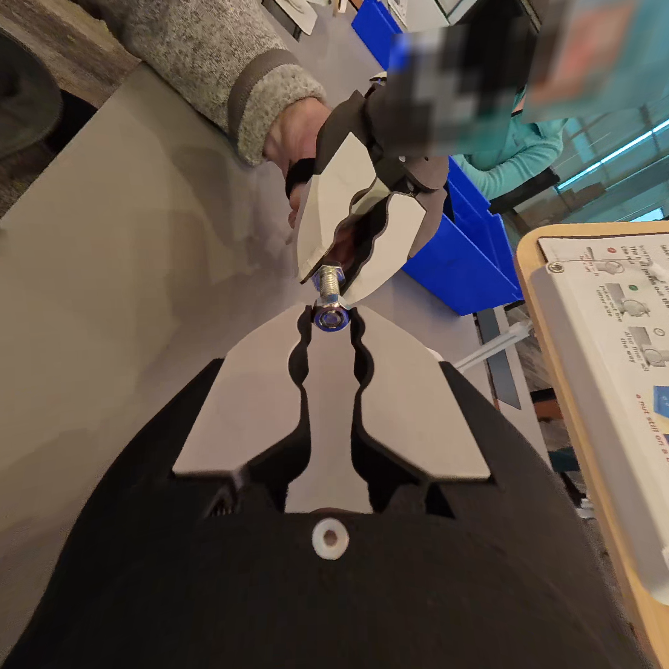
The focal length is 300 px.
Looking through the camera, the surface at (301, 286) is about 30.4 cm away.
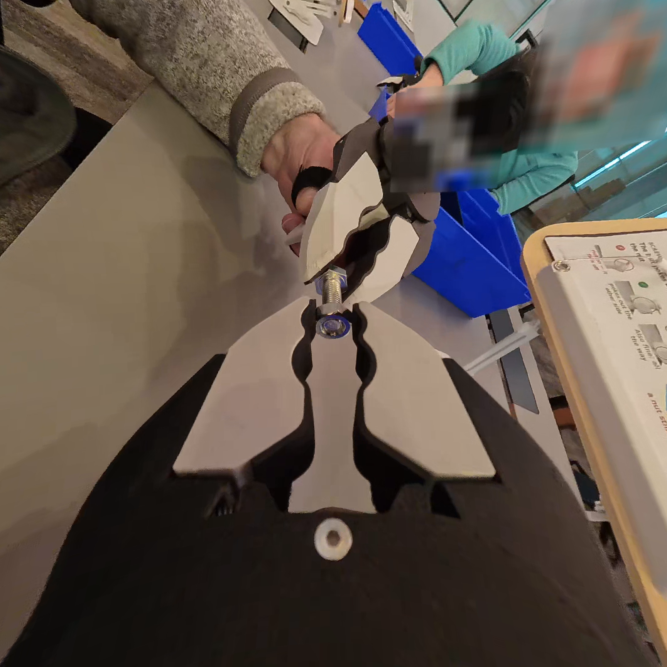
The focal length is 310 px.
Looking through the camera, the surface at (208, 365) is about 9.2 cm away.
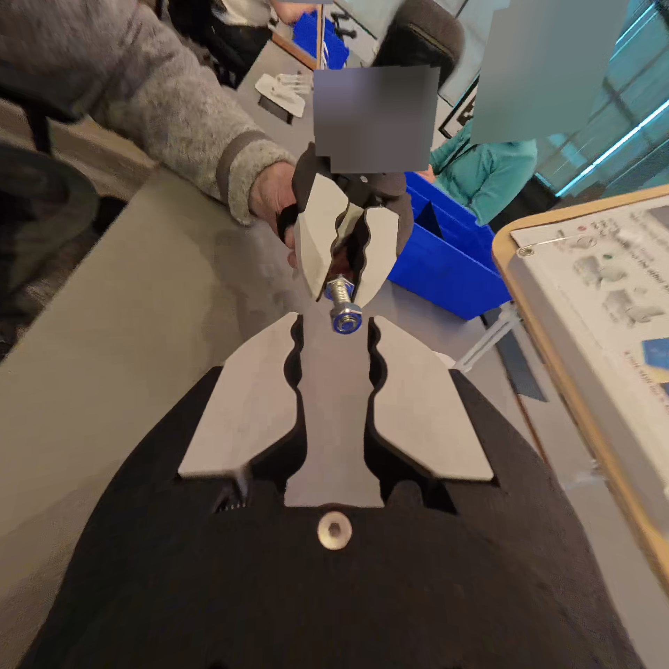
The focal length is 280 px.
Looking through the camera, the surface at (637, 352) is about 19.1 cm away.
